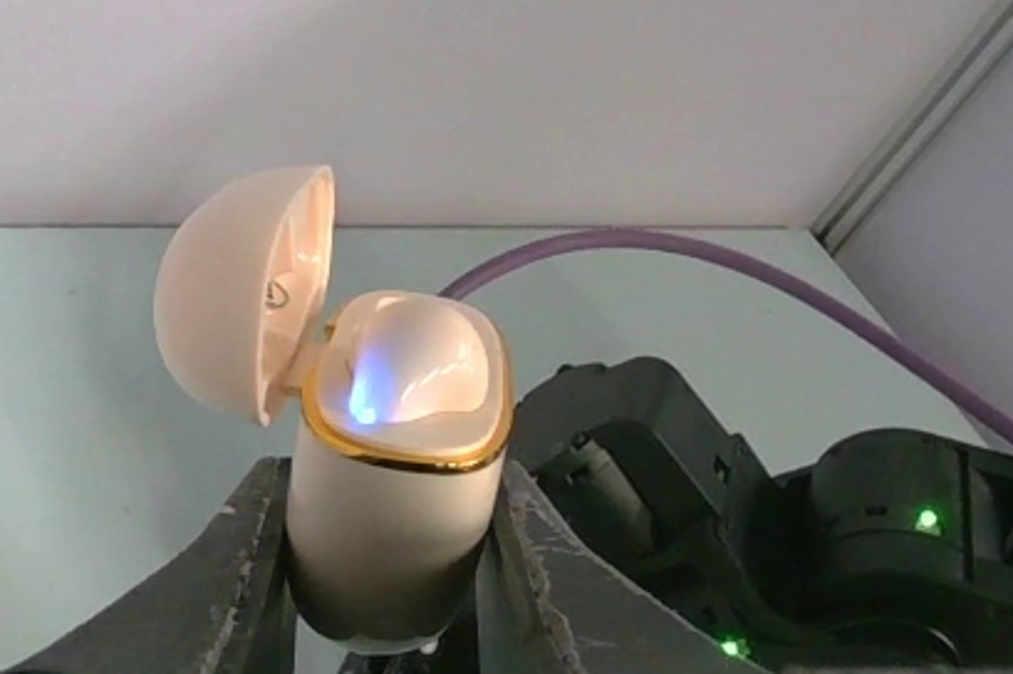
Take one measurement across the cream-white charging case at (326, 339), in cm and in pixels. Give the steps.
Actual size: about 5.2 cm
Edge pixels: (238, 179), (465, 592)
Size in pixels = sqrt((465 - 238)^2 + (592 - 179)^2) = 471 px
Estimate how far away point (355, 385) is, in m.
0.109
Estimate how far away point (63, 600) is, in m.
0.502
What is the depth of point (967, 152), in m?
0.953
